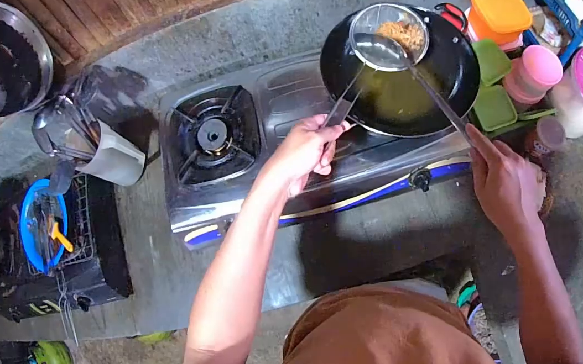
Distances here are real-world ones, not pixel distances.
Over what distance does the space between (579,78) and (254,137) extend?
0.785m

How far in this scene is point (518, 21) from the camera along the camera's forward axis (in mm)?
638

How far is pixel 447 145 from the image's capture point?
0.674 m

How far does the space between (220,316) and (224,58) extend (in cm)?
65.2

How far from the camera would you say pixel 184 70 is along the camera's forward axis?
2.677 ft

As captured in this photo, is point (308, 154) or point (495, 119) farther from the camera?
point (495, 119)

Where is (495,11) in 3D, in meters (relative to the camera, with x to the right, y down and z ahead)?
(0.485, -0.424, 0.646)

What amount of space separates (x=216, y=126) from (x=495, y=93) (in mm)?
677

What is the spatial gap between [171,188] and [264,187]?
1.438ft

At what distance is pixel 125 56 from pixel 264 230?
59.6cm

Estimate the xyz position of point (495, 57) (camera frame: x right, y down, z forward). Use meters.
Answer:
(0.498, -0.311, 0.691)

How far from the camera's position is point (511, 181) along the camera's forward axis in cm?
33.7

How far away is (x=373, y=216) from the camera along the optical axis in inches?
30.49

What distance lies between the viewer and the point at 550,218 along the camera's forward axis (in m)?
0.686

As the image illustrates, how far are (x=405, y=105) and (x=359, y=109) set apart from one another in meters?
0.100

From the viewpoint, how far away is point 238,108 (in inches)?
30.35

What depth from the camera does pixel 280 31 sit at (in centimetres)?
77.7

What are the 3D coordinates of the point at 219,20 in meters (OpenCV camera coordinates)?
(-0.177, -0.351, 0.689)

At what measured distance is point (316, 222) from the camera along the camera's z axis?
794 millimetres
